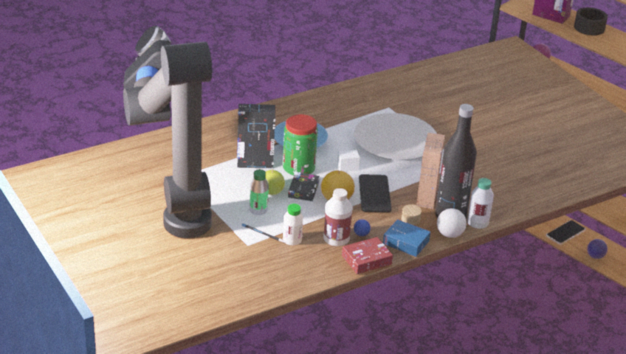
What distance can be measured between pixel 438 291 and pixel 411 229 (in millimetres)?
1141

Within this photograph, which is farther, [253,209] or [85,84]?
[85,84]

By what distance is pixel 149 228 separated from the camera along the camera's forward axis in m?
2.81

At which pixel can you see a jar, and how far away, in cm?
(300, 144), 294.4 cm

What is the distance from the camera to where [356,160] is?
3.02 m

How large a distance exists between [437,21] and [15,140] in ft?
6.45

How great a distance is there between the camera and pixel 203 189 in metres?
2.74

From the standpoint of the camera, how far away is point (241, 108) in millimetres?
2941

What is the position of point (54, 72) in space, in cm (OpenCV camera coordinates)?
(-103.0, -41.7, 488.5)

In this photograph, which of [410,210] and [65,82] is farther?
[65,82]

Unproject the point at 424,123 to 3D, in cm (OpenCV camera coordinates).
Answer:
(29.3, -14.0, 320.6)

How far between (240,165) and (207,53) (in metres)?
0.52

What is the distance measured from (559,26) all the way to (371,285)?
1.01 m

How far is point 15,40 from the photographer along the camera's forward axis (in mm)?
5080

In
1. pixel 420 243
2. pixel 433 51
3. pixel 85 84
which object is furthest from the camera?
pixel 433 51

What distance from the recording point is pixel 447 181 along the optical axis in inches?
111.02

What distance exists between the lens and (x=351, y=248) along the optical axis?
8.995ft

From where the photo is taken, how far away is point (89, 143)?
176.75 inches

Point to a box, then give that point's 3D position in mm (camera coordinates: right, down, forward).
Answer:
(303,186), at (-22, 24, 2935)
